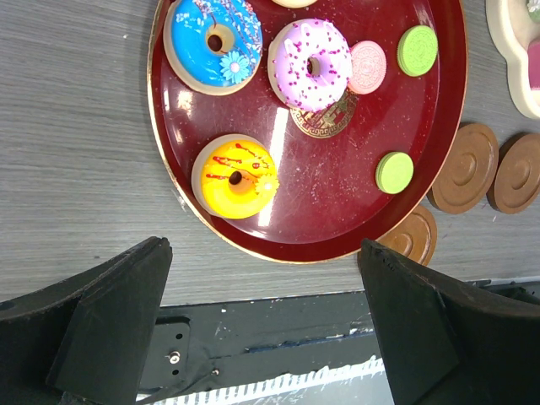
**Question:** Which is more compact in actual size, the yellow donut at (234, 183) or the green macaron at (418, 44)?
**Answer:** the green macaron

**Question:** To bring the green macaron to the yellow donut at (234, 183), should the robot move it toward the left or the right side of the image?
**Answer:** left

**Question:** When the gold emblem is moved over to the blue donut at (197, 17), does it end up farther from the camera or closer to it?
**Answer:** closer

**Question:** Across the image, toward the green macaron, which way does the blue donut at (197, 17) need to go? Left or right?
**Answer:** right

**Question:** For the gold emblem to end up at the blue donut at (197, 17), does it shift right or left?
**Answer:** left

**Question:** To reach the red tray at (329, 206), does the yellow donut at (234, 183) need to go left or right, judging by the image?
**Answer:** right

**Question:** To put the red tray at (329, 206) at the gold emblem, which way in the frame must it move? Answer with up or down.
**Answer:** up

